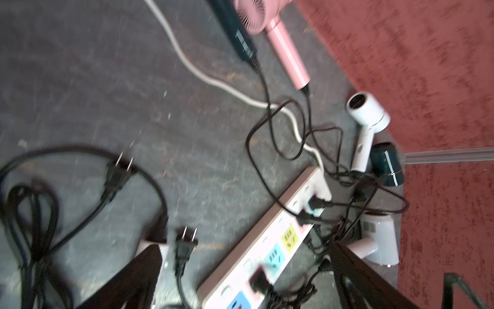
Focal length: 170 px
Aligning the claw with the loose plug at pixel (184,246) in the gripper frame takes 3 inches to the left and 4 inches down.
